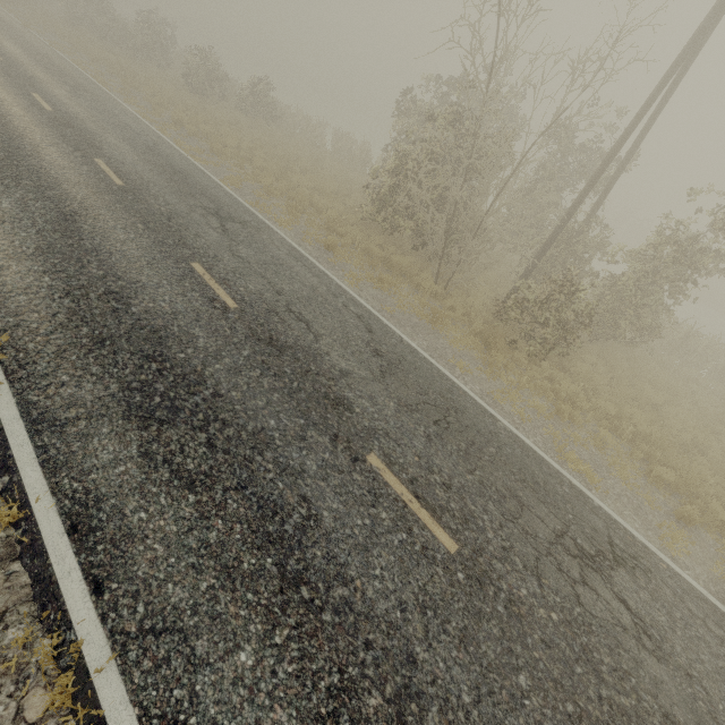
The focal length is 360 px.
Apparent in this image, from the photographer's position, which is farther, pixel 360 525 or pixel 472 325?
pixel 472 325

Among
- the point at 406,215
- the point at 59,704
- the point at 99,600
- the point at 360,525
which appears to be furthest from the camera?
the point at 406,215

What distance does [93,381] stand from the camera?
500 cm

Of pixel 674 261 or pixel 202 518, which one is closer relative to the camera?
pixel 202 518

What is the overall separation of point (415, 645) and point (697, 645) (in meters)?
4.56

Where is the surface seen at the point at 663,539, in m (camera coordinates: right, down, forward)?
(5.84, 3.44, 7.04)

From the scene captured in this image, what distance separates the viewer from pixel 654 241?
10.9 m

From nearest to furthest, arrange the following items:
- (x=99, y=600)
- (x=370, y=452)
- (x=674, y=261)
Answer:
(x=99, y=600), (x=370, y=452), (x=674, y=261)

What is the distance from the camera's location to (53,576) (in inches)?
133

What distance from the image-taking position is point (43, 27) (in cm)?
2372

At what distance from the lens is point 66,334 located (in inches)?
214

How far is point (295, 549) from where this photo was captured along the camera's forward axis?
13.8 feet

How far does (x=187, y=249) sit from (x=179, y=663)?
7799 mm

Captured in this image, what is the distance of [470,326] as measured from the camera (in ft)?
38.0

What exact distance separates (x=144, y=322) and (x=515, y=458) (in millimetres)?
7182

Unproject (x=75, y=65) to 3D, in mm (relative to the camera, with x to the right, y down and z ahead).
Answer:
(-14779, -15304, 18656)

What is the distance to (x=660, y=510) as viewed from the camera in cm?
773

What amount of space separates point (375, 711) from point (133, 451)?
3807 mm

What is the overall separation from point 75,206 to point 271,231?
4793 mm

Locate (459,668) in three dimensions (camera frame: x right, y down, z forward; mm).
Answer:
(1032, 3266, 3863)

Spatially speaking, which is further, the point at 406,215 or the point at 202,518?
the point at 406,215

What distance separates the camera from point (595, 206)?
44.3 ft
